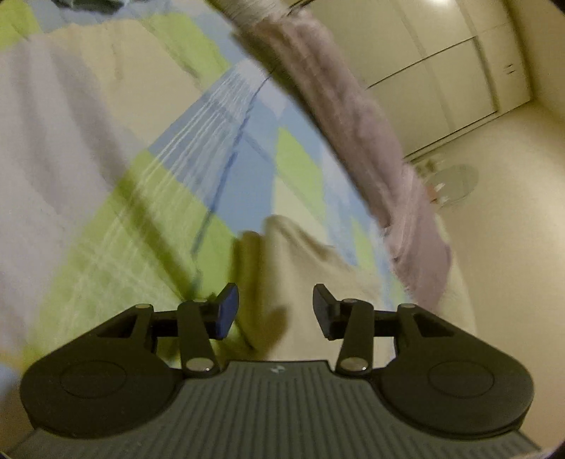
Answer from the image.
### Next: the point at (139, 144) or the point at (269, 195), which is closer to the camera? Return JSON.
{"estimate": "point at (139, 144)"}

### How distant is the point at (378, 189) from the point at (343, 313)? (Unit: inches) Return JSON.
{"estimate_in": 29.4}

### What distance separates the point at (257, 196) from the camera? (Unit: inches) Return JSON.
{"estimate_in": 11.5}

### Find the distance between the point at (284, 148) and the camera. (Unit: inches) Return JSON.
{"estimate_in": 16.9}

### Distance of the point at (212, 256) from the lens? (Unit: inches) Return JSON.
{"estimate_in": 7.4}

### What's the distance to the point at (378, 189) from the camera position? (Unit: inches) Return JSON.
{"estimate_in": 30.4}

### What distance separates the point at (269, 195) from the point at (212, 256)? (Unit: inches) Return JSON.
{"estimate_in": 5.8}

